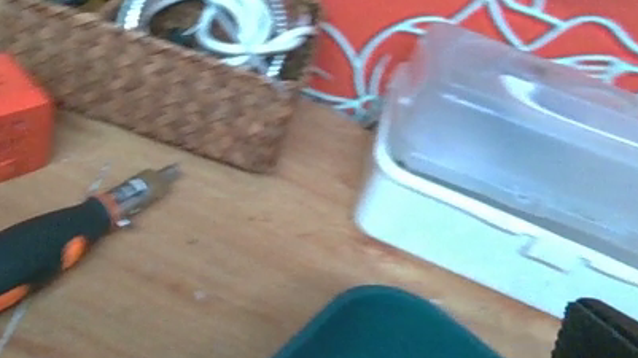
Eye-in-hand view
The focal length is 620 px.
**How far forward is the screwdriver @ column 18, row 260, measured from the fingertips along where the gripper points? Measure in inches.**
7.2 inches.

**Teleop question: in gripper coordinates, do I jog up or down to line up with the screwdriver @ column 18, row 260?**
Down.

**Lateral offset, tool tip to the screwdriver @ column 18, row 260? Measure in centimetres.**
Left: 13.1 centimetres.

